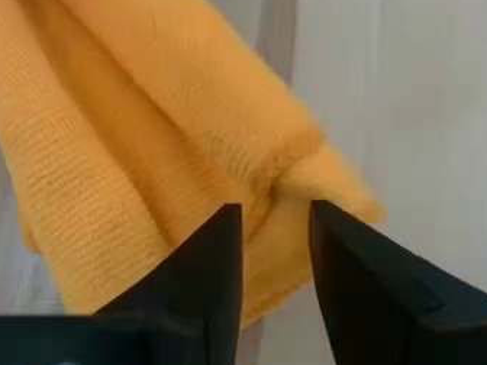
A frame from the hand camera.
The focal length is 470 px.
What do the fingertips have to move, sideways, up/down and forward/back, to reach the yellow towel @ x=154, y=128, in inches? Reply in plain English.
The move that takes the tool tip to the yellow towel @ x=154, y=128, in its own frame, is 1.2 in left, 0.7 in up and 0.8 in forward.
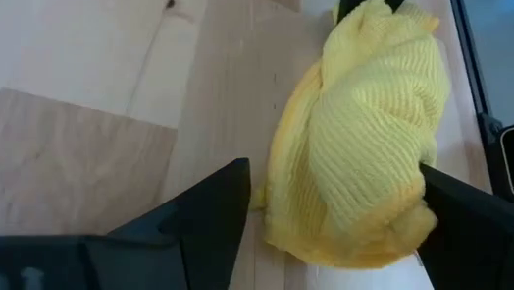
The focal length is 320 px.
What do the fingertips have to move, sideways, up/down and forward/back, to reach the soft yellow microfiber towel @ x=351, y=219, in inches? Reply in plain English.
The move that takes the tool tip to the soft yellow microfiber towel @ x=351, y=219, in its own frame, is 0.3 in right, 0.0 in down and 1.0 in back.
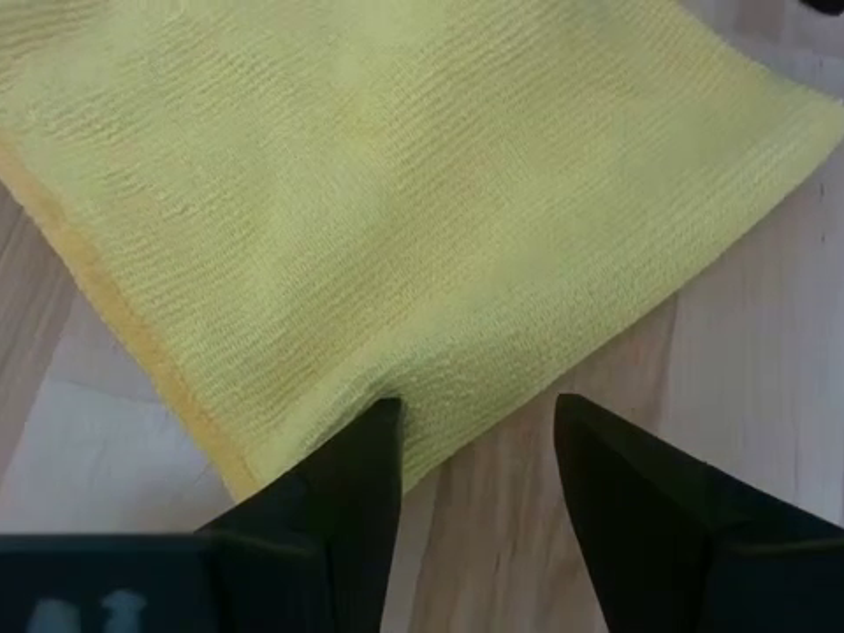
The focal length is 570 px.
What do the fingertips have to move, sideways, up/down and forward/back, to reach the yellow microfiber towel @ x=370, y=196, in inches? Reply in plain English.
The move that takes the tool tip to the yellow microfiber towel @ x=370, y=196, in its own frame, is 0.8 in left, 1.6 in up and 0.9 in forward.
